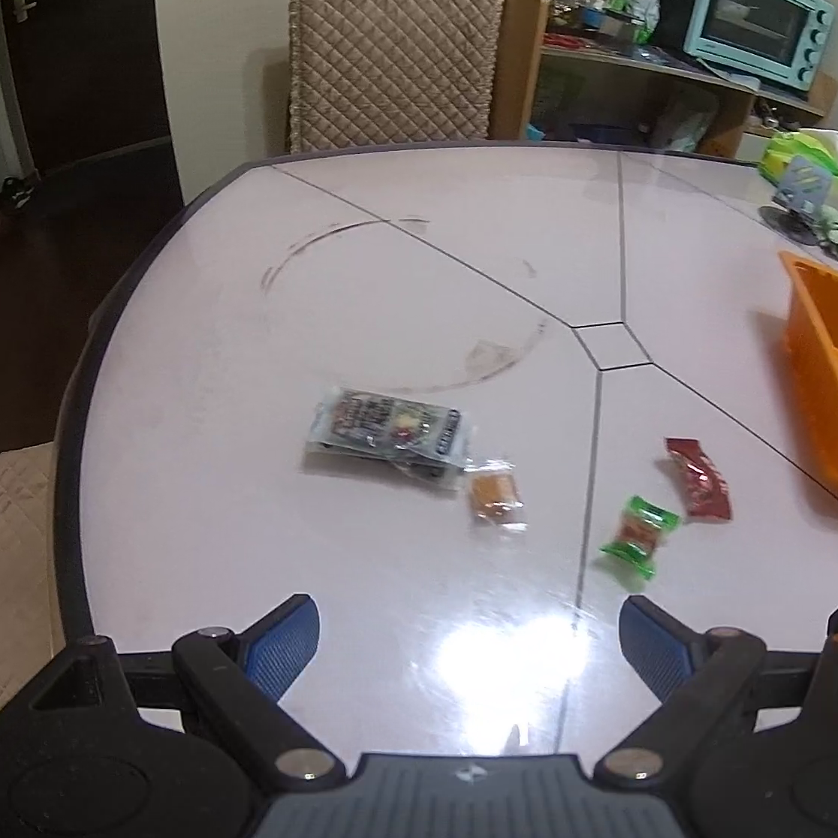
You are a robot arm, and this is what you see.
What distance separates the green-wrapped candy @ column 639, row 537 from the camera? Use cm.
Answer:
27.8 cm, roughly.
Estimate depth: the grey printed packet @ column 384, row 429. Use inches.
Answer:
Depth: 11.5 in.
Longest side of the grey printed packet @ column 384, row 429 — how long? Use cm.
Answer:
About 8.5 cm, I think.
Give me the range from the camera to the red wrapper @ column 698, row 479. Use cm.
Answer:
Looks like 30.9 cm.
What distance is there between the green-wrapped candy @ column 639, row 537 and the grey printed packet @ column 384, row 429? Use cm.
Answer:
14.4 cm
